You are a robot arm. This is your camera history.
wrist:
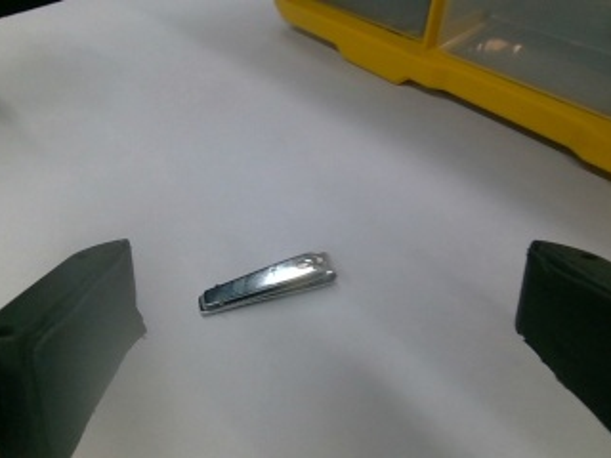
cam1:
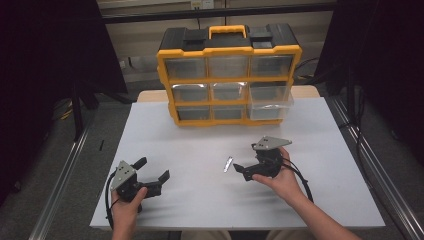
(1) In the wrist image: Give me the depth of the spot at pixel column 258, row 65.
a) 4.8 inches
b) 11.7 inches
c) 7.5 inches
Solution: b
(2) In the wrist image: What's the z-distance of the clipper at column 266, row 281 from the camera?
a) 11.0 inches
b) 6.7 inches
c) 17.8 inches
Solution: b
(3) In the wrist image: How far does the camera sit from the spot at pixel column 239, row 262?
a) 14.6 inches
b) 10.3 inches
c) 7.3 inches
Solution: c
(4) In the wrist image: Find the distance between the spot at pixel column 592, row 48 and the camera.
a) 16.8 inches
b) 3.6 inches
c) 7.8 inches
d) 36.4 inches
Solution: c
